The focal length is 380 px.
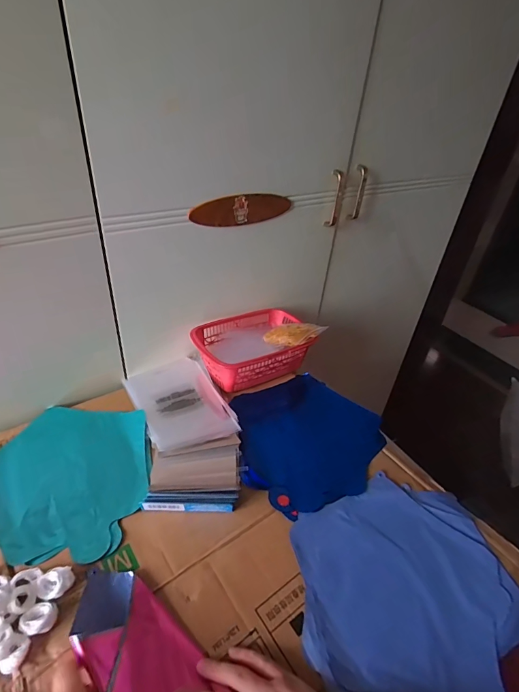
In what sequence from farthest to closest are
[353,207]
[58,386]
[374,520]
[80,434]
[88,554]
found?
1. [353,207]
2. [58,386]
3. [80,434]
4. [374,520]
5. [88,554]

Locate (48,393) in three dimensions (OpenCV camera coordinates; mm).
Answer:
(-355, 80, 643)

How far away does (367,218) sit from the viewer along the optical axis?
2.812 ft

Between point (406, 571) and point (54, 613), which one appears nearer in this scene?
point (54, 613)

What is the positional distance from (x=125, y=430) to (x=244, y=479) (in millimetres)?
195

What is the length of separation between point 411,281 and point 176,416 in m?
0.95

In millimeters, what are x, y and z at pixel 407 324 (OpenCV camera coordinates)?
(520, -75, 1341)

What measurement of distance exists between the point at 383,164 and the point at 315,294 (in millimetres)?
582

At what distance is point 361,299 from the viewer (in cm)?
139.9

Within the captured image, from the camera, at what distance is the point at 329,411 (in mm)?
646

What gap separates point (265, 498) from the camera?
1.676 feet

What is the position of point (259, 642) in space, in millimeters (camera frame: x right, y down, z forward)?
(0, 304, 391)

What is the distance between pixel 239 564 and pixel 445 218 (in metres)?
1.05

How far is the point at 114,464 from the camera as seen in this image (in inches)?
21.06

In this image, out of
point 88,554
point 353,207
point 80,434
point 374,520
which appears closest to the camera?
point 88,554

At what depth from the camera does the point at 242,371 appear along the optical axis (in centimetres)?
65.0

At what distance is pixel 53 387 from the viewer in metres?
0.65

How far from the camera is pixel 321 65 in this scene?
622 millimetres

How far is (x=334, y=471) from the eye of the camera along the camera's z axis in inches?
22.04

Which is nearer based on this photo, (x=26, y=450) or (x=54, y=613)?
(x=54, y=613)

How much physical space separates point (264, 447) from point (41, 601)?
31.8 cm

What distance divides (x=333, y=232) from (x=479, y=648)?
679 mm
